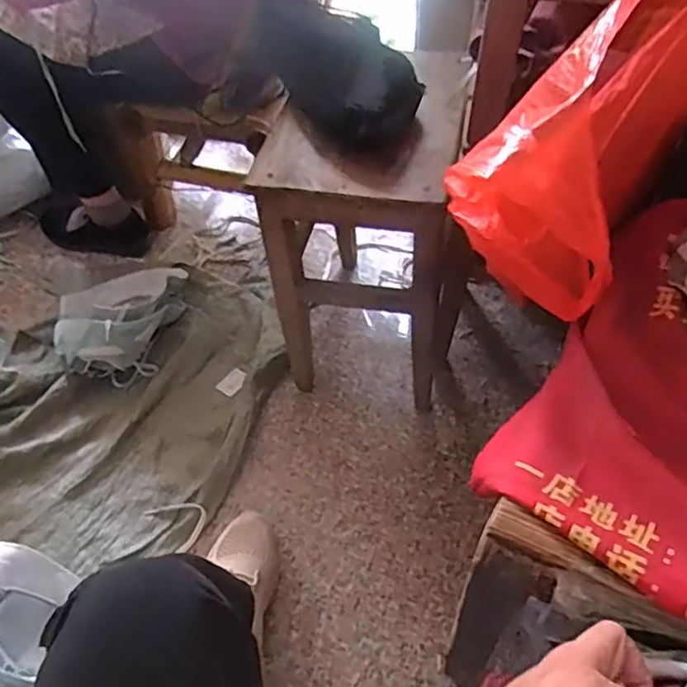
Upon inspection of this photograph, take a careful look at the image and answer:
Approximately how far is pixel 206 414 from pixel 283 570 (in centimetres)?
29.1

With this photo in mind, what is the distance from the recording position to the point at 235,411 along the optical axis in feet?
3.322

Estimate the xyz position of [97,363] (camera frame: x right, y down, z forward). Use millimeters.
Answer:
(-394, 32, 1048)

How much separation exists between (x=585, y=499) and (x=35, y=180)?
3.945 feet

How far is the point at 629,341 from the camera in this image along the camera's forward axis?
510 millimetres

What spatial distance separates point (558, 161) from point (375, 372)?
2.140 feet

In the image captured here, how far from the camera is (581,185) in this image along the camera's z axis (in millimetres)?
451

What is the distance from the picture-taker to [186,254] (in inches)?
50.18

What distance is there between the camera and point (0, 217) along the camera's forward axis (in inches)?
51.21

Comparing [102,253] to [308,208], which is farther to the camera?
[102,253]

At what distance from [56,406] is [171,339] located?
211 mm

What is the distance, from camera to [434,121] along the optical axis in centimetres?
79.3

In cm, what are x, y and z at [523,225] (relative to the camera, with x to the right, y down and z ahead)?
(13.2, -8.7, 48.0)

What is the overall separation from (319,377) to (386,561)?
1.054ft

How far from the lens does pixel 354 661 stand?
2.667ft

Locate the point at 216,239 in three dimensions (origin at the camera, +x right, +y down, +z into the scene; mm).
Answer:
(-252, -206, 1302)

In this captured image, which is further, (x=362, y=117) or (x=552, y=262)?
(x=362, y=117)

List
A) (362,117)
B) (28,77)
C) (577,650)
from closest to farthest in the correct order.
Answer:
(577,650), (362,117), (28,77)

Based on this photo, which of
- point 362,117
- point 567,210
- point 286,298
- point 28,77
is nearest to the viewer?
point 567,210

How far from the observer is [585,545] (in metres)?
0.414

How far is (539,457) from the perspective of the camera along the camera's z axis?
466 mm

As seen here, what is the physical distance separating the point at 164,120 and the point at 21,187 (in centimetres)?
38.4

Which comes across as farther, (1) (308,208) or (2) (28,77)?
(2) (28,77)
